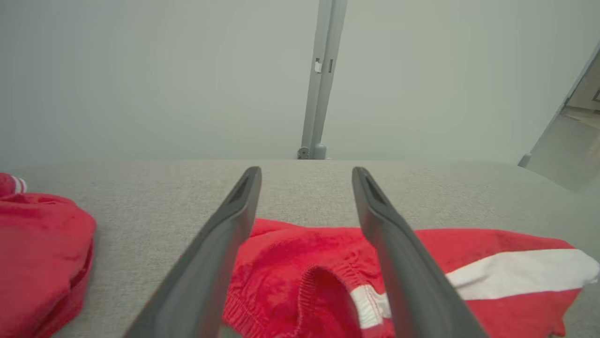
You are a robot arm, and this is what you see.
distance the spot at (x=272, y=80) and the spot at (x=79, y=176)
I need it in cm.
44.5
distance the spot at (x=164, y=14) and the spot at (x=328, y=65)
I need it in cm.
40.3
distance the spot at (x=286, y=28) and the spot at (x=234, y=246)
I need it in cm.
58.8
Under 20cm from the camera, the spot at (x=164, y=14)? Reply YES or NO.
NO
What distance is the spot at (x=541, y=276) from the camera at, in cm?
19.1
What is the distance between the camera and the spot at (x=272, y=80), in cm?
60.3
